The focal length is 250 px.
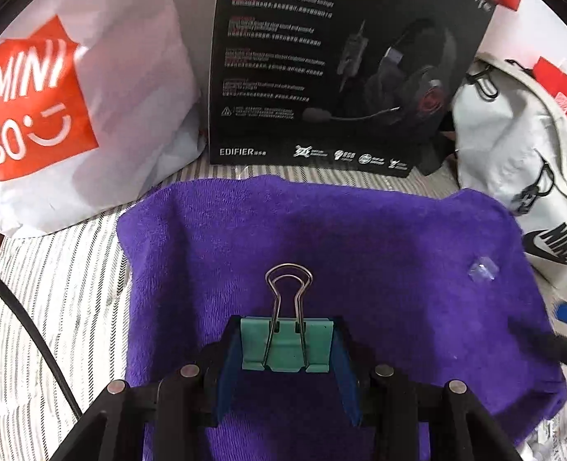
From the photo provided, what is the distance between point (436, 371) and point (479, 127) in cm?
26.0

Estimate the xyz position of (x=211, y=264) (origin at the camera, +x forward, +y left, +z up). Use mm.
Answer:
(147, 44, -20)

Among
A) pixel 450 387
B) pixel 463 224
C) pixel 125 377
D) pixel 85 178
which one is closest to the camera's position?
pixel 450 387

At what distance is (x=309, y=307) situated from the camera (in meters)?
0.14

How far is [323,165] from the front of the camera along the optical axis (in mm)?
233

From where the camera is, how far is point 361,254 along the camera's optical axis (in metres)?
0.17

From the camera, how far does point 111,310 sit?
12.8 centimetres

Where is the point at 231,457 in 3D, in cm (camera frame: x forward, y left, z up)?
(8.6, 2.7, -11.2)

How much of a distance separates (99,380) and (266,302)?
0.384ft

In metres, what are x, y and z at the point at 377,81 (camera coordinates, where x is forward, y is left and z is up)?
(0.165, -0.073, 0.120)

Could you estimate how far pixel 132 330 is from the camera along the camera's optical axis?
94 mm

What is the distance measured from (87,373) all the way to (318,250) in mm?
173

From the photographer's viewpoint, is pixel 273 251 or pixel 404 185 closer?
pixel 273 251

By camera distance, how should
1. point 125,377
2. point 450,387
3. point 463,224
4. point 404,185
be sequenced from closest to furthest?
point 450,387, point 125,377, point 463,224, point 404,185

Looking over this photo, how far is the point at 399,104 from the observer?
18.2 centimetres

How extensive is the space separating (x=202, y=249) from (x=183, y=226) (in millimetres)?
18

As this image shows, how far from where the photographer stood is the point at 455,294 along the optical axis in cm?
16.8

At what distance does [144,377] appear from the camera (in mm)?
82

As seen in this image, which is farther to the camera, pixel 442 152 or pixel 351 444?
pixel 442 152

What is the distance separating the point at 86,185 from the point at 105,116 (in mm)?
53

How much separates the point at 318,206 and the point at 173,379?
131 millimetres

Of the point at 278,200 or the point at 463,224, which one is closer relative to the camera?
the point at 278,200

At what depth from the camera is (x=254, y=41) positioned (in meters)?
0.13
